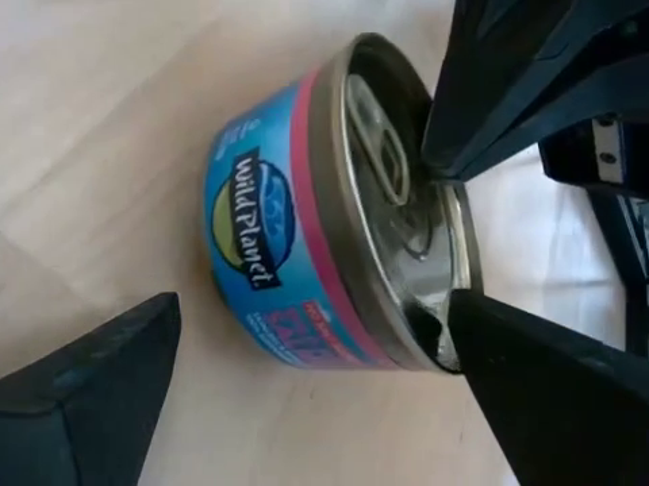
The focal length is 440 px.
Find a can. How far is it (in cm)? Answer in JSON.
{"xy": [341, 236], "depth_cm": 9.3}
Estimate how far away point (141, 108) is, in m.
0.115
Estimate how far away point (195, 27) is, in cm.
13.0
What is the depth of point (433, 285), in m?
0.127
